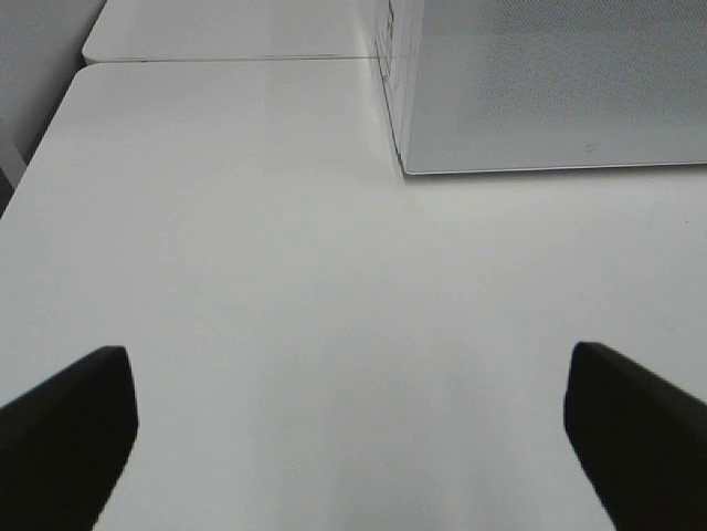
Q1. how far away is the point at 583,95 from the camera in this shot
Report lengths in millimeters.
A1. approx. 458 mm

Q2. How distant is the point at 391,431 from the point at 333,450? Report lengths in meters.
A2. approx. 0.039 m

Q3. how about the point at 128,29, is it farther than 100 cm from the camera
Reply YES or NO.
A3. NO

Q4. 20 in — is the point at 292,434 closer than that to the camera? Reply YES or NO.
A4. YES

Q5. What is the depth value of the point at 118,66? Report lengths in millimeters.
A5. approx. 657 mm

